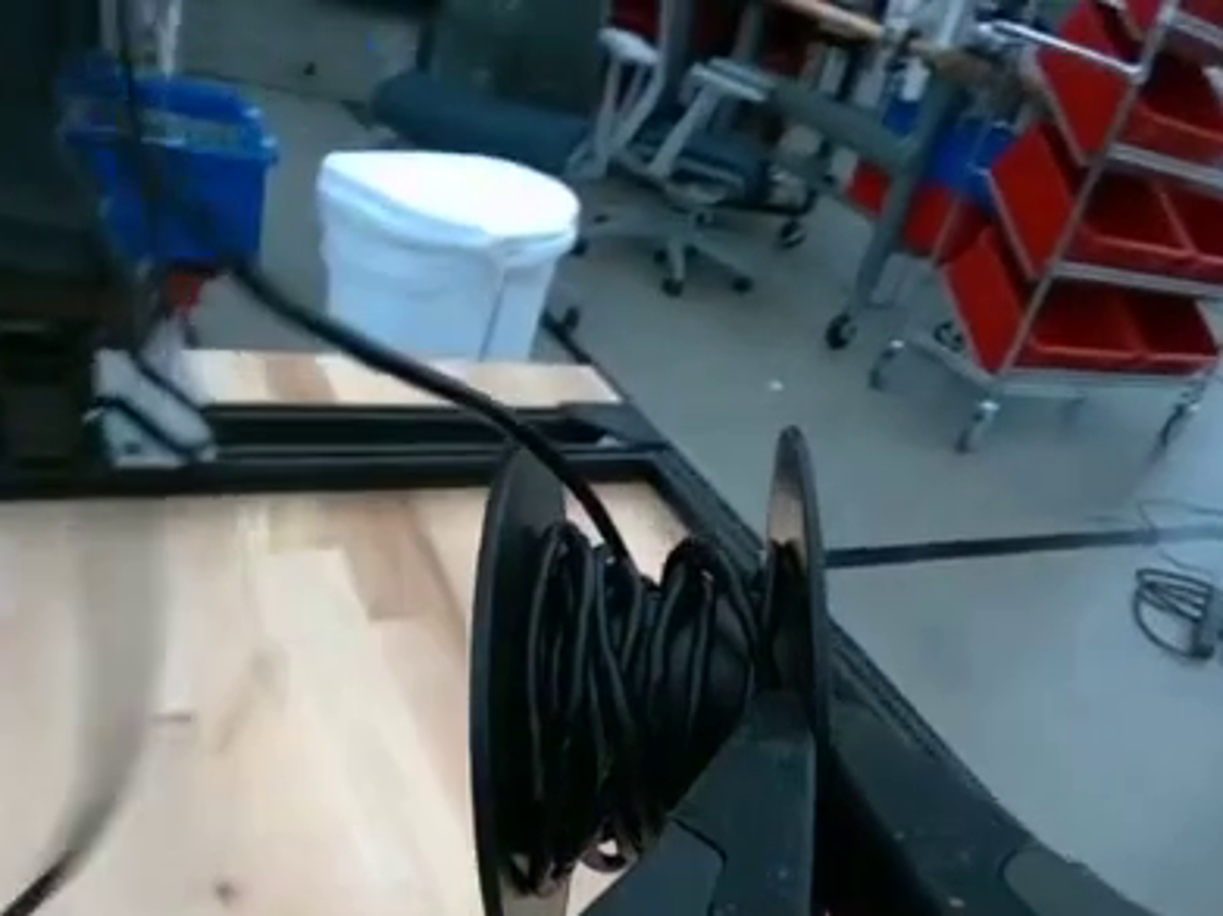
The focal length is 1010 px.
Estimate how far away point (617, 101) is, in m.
2.78
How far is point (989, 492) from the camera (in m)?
2.85
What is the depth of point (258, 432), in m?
0.60
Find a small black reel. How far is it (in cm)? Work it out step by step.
Pixel: (761, 645)
Edges: (471, 700), (827, 682)
Apparent span = √((827 - 471)² + (700 - 682)²) = 356 px
Physical span ≈ 3.8 cm
Distance = focal length · physical span / apparent span = 1010 · 3.8 / 356 = 10.8 cm
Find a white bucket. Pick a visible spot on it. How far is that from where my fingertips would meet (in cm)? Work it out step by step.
Where the fingertips would meet: at (819, 739), depth ≈ 10.9 cm
White bucket: at (448, 229), depth ≈ 157.0 cm
Ahead = object depth - fingertip depth = 157.0 - 10.9 = 146.1 cm
Right of the fingertips ≈ -43.4 cm
Down from the fingertips ≈ -54.4 cm
Straight-line distance = √(ahead² + right² + down²) = √(146.1² + (-43.4)² + (-54.4)²) = 161.8 cm
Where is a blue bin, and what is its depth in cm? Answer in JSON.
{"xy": [211, 145], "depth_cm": 169.5}
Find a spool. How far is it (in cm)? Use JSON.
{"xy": [523, 498], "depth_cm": 12.0}
